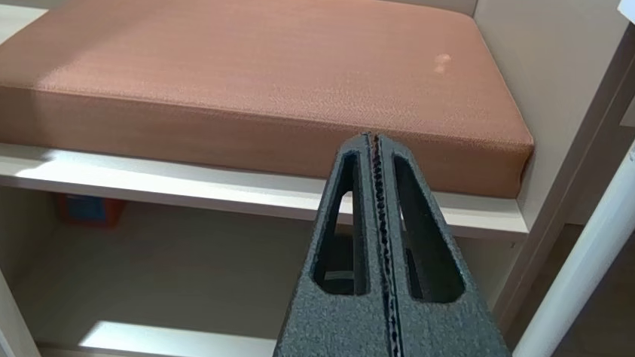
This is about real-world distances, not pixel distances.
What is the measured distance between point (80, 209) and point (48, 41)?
0.39m

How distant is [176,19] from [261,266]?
0.46 m

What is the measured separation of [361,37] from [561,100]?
31.8 cm

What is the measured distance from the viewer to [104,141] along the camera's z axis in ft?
1.90

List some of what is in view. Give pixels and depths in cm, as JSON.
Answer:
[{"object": "cushion", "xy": [246, 65], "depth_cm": 61.5}]

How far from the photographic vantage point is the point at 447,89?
2.017ft

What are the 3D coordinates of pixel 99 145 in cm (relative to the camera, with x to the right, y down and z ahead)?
(-26.5, -3.9, 58.3)

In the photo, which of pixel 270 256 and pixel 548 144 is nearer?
pixel 548 144

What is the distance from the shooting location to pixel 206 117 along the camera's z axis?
0.55m

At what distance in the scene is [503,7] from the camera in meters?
0.72

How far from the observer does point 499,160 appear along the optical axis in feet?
1.84

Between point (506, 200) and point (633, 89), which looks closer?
point (633, 89)

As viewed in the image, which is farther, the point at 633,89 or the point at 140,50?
the point at 140,50

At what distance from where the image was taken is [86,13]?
0.69 m

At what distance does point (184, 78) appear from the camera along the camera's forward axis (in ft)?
1.88

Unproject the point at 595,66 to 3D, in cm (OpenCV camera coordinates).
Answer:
(26.3, -10.6, 44.6)

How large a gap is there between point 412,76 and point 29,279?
2.369 feet

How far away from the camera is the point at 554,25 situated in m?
0.54
